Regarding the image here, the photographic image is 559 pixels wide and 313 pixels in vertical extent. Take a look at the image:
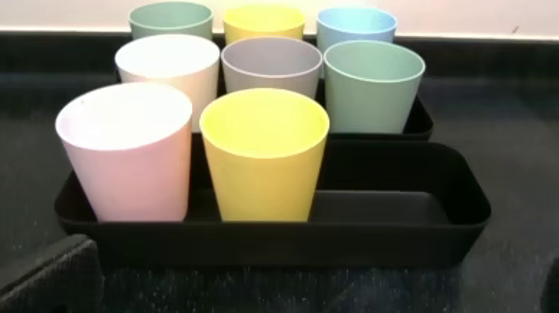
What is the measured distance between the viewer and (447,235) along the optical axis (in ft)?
0.898

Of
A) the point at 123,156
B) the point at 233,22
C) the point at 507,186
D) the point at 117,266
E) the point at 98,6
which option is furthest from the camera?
the point at 98,6

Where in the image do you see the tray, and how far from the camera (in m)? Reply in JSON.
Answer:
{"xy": [350, 248], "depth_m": 0.282}

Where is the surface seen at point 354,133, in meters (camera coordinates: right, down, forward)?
(0.055, -0.017, 0.341)

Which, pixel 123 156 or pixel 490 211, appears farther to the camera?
pixel 490 211

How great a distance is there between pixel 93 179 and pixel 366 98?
18.7cm

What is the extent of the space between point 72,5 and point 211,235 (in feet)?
1.040

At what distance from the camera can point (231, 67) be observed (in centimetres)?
32.9

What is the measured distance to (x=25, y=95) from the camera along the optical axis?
468mm

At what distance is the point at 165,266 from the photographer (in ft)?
0.963

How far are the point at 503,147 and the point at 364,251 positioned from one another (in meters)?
0.209

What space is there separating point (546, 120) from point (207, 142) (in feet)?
1.201

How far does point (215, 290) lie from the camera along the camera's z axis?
0.283 meters

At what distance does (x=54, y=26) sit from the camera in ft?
1.557

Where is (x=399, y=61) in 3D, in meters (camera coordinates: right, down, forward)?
(0.096, -0.076, 0.367)

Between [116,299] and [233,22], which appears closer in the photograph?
[116,299]

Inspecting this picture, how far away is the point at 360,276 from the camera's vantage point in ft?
0.961

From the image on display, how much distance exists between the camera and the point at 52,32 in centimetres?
47.2
